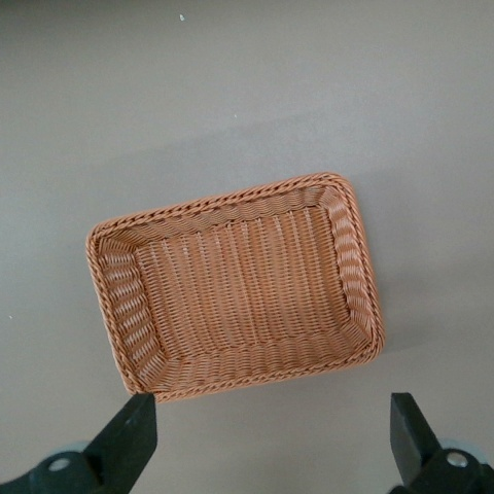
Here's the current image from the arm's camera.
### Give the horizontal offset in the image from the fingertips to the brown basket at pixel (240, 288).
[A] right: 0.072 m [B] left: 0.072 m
[B] left: 0.072 m

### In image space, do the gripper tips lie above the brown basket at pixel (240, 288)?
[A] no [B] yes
[A] no

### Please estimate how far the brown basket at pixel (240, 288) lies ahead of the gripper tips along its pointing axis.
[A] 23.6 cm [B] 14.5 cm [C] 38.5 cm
[C] 38.5 cm

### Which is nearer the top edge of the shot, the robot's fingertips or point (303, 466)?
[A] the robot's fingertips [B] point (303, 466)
[A] the robot's fingertips

